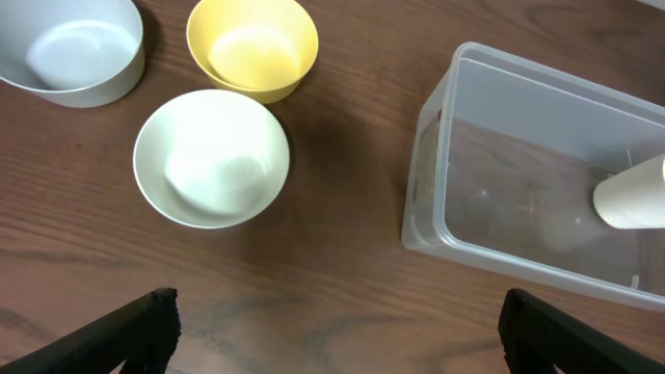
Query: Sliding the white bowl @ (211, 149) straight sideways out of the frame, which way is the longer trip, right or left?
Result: right
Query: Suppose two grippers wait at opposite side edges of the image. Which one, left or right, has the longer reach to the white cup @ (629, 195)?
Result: left
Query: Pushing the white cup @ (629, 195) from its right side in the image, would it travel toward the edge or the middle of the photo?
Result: the middle
